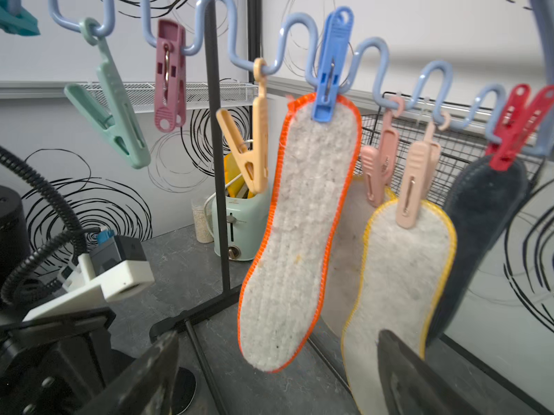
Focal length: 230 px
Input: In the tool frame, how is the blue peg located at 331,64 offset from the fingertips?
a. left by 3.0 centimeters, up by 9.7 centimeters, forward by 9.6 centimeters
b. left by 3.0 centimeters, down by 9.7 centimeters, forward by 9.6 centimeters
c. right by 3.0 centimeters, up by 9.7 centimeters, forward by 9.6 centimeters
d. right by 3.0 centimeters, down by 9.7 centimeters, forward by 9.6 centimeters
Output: c
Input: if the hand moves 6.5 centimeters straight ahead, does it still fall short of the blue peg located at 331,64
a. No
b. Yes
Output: b
